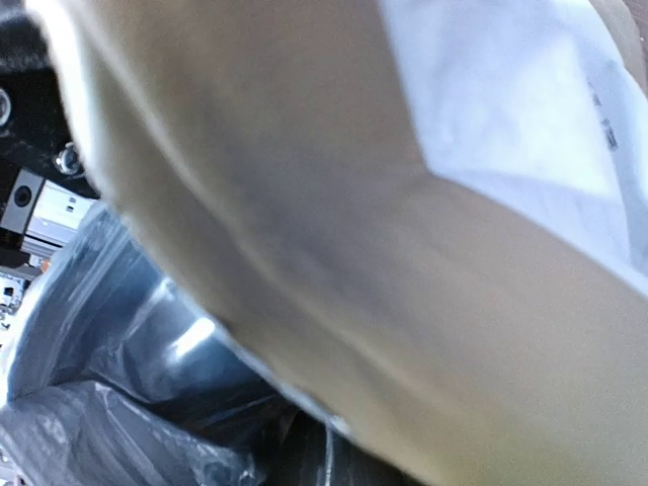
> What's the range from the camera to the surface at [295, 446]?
7.0 cm.
